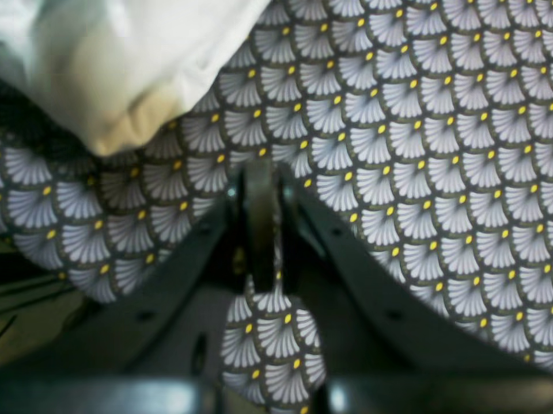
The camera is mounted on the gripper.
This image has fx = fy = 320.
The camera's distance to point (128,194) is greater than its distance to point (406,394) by 16.4 cm.
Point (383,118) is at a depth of 22.2 cm.
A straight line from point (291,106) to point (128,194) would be 12.3 cm long.
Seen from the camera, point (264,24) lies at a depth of 22.0 cm.
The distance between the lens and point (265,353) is 20.0 cm.
